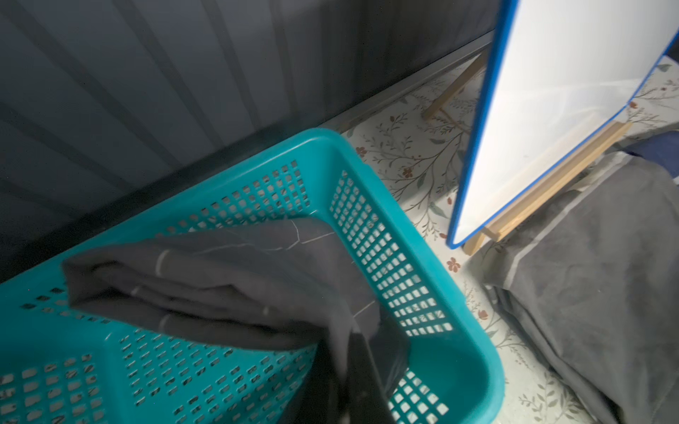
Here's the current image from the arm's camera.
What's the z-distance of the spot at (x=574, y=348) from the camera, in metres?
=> The depth is 0.245 m.
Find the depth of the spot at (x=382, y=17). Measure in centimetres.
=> 30.7 cm or so.
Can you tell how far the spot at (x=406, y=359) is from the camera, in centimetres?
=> That's 23.8 cm.
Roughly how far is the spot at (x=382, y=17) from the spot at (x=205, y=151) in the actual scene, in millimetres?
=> About 280 mm apart.
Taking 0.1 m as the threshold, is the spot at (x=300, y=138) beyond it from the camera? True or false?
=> true
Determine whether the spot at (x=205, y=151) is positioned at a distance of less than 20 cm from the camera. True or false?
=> false
